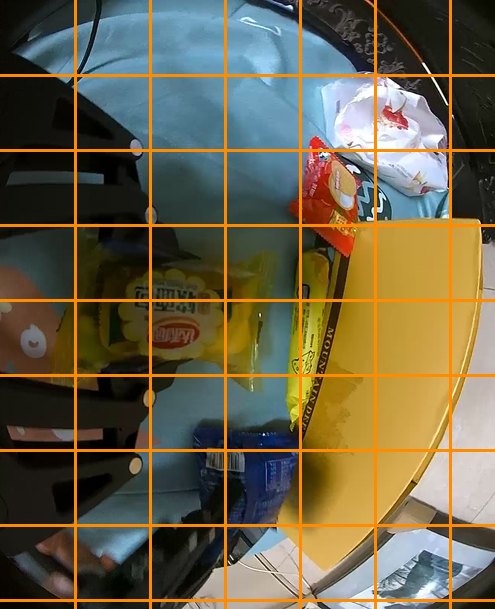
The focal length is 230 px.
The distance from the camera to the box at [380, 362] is 0.133 metres.
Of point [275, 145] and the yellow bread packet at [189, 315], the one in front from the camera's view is the yellow bread packet at [189, 315].
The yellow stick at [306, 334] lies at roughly 0.153 metres from the camera.
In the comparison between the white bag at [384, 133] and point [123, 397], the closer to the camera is point [123, 397].
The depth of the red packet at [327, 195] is 0.140 metres.
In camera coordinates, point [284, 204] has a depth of 0.148 metres.
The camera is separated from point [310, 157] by 0.150 metres.
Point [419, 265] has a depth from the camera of 0.119 metres.
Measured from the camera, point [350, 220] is 0.155 metres away.
